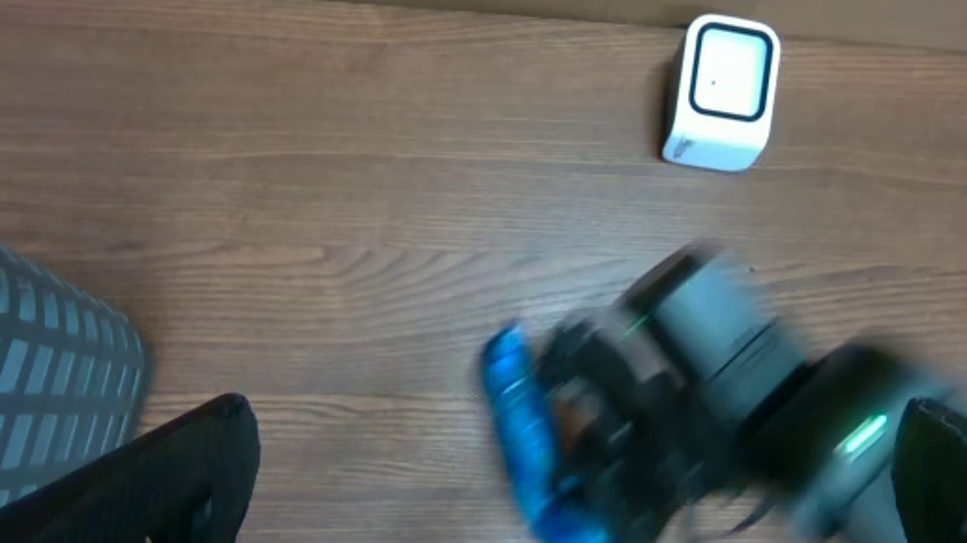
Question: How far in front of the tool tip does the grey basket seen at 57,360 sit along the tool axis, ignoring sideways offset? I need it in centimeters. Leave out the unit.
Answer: 19.1

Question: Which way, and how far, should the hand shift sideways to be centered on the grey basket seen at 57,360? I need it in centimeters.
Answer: left: 28.5

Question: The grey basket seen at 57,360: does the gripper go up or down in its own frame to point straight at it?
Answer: down

